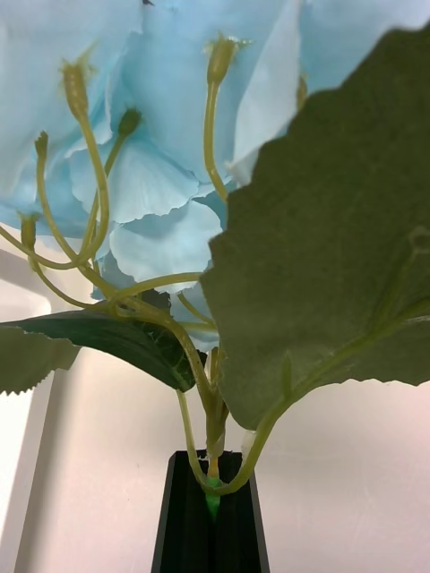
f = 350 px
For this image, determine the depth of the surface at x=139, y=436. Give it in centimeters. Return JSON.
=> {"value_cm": 26.7}
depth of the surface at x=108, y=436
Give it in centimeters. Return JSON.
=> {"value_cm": 26.6}
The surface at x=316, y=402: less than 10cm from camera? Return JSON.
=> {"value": false}
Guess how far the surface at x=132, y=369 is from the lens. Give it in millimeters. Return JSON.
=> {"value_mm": 276}
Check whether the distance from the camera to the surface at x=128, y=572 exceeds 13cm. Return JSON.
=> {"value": true}
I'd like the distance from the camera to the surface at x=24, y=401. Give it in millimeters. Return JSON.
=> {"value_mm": 229}
